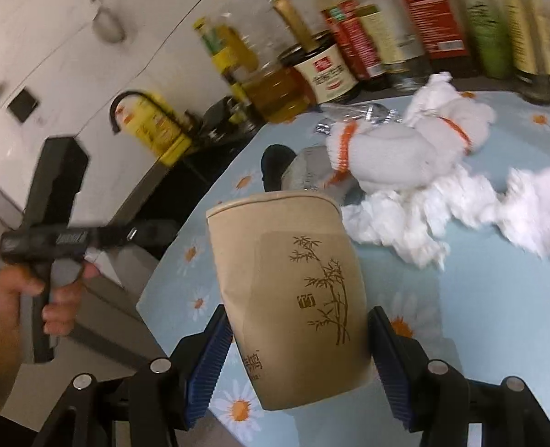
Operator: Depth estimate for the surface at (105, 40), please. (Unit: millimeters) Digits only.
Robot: 612
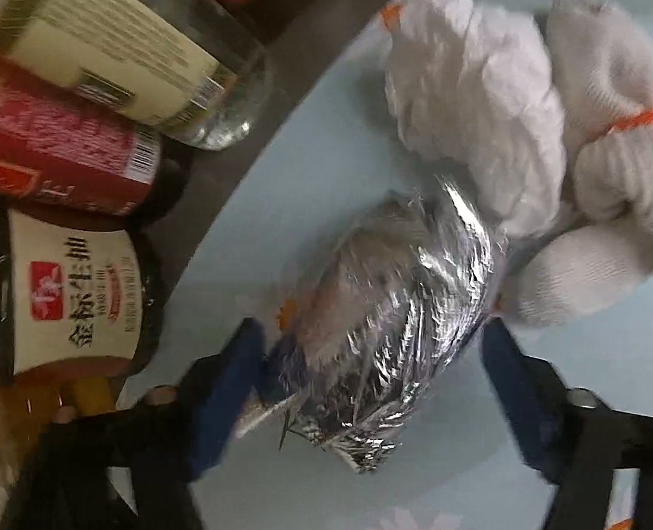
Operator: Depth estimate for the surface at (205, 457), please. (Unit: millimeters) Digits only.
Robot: 72
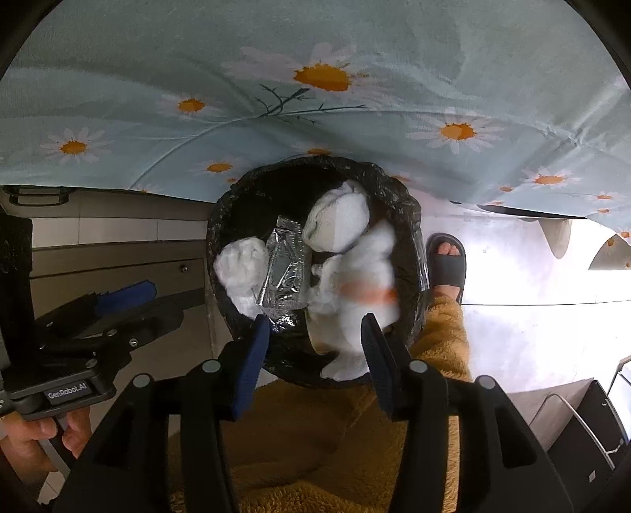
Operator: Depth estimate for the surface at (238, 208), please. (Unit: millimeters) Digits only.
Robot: 261
